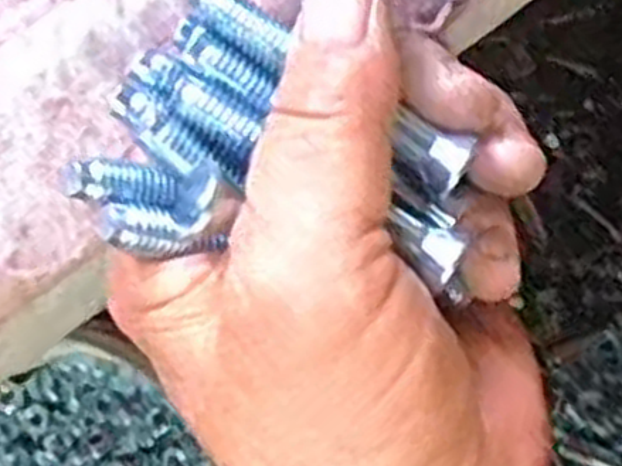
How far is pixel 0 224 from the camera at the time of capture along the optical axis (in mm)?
214

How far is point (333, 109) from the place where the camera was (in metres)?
0.17

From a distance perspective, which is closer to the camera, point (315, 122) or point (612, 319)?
point (315, 122)

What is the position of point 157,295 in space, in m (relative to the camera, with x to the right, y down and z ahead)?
(-0.026, 0.011, 0.187)

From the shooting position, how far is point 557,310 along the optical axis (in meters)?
0.59

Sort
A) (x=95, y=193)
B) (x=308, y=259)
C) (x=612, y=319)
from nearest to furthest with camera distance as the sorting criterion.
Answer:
1. (x=308, y=259)
2. (x=95, y=193)
3. (x=612, y=319)

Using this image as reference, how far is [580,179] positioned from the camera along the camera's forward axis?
59.1cm

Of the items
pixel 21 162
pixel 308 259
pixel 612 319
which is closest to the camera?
pixel 308 259

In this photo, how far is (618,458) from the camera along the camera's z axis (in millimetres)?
601

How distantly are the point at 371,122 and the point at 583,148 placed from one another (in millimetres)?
459

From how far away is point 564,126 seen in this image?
2.002 feet

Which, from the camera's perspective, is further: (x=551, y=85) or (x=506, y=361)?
(x=551, y=85)

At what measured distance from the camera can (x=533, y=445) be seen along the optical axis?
19.8cm

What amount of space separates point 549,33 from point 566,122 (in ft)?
0.22

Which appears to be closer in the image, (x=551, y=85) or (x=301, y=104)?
(x=301, y=104)

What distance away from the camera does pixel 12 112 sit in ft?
0.70

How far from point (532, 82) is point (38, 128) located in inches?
17.91

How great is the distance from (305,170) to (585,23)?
0.53 metres

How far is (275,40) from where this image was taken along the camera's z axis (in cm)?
18.8

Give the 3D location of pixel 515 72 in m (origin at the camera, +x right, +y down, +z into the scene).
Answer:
(0.123, -0.096, 0.624)

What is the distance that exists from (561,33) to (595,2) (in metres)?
0.04

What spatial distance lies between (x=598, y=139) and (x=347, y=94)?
1.546 feet

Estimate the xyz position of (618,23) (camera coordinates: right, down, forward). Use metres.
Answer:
(0.197, -0.134, 0.655)
